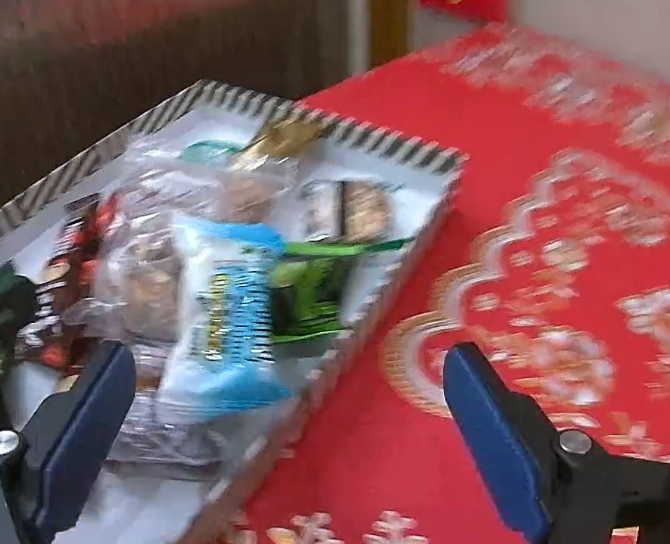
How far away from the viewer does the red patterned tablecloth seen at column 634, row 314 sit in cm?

23.3

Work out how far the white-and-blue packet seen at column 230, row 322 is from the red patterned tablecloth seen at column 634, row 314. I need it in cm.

22.5

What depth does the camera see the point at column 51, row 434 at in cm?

7.3

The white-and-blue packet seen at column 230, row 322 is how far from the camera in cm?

15.7

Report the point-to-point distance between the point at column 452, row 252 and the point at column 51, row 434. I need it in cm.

23.5

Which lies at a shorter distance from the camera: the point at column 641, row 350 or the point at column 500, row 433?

point at column 500, row 433

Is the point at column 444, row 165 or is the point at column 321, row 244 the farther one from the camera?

point at column 444, row 165

